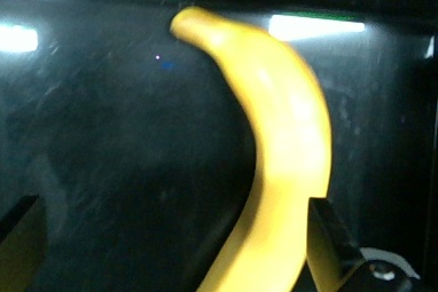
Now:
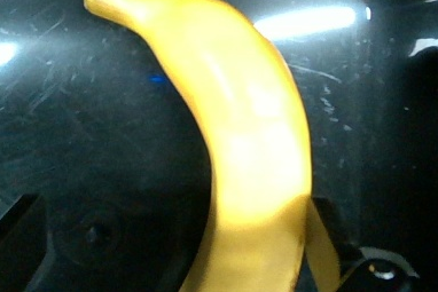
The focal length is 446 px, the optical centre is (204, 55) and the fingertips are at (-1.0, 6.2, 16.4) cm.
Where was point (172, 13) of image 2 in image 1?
[237, 41]
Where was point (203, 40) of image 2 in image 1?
[260, 63]
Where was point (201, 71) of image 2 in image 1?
[257, 85]
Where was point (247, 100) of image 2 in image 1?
[289, 108]
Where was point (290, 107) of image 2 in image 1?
[320, 116]
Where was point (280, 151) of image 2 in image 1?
[310, 146]
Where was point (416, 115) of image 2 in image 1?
[410, 123]
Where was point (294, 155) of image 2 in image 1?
[319, 152]
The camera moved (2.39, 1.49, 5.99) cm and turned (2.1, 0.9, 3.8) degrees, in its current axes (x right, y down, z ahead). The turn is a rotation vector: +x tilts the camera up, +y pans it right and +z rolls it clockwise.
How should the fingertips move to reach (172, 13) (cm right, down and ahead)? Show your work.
In image 1: (237, 41)
Lens distortion: small
Corrected for the turn = (237, 41) rotated by (-2.1, -0.9, -3.8) degrees = (229, 55)
Disparity in x = 229 - 172 = 57 px
Pixels from centre = 229 - 204 = 25 px
Depth = (focal length * move right - pixels from centre * move ahead) / disparity = (446 * 2.39 - 25 * 5.99) / 57 = (1065.94 - 149.75) / 57 = 916.19 / 57 = 16.1 cm
Right of the camera = (x - centre x) * depth / focal length = (172 - 204) * 16.1 / 446 = -1.2 cm
Down from the camera = (y - centre y) * depth / focal length = (13 - 55) * 16.1 / 446 = -1.5 cm
Offset = (right, down, depth) - fingertips = (-1.2, -1.5, 16.1) - (-1.0, 6.2, 16.4) = (-0.2, -7.7, -0.3) cm
Between the fingers? no
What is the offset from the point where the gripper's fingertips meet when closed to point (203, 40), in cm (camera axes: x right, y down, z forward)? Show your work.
In image 1: (260, 63)
Lens distortion: small
Corrected for the turn = (260, 63) rotated by (-2.1, -0.9, -3.8) degrees = (254, 76)
Disparity in x = 254 - 203 = 51 px
Pixels from centre = 254 - 204 = 50 px
Depth = (focal length * move right - pixels from centre * move ahead) / disparity = (446 * 2.39 - 50 * 5.99) / 51 = (1065.94 - 299.5) / 51 = 766.44 / 51 = 15.0 cm
Right of the camera = (x - centre x) * depth / focal length = (203 - 204) * 15.0 / 446 = 0.0 cm
Down from the camera = (y - centre y) * depth / focal length = (40 - 55) * 15.0 / 446 = -0.5 cm
Offset = (right, down, depth) - fingertips = (0.0, -0.5, 15.0) - (-1.0, 6.2, 16.4) = (1.0, -6.7, -1.4) cm
Between the fingers? no
